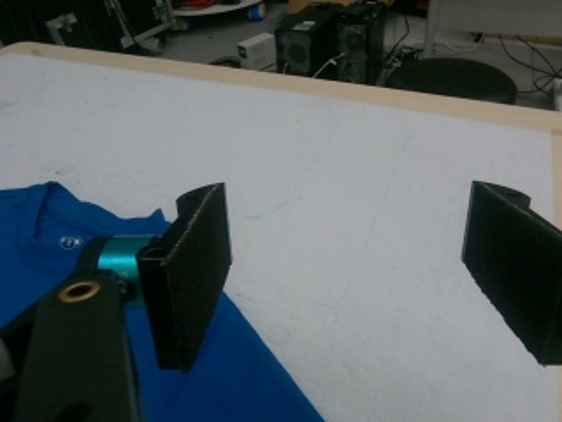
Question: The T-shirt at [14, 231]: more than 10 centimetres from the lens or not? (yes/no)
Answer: Yes.

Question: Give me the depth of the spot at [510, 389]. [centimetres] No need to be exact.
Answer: 19 centimetres.

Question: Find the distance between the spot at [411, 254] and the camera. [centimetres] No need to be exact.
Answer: 26 centimetres.

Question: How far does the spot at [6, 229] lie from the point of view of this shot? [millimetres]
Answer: 323 millimetres.

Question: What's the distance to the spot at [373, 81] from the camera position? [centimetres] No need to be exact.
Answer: 179 centimetres.

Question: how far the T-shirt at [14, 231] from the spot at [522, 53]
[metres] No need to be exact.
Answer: 2.35 metres.

